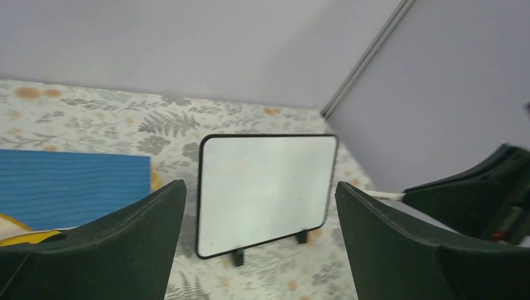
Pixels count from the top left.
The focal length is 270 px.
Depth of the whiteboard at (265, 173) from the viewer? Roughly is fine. about 47 cm
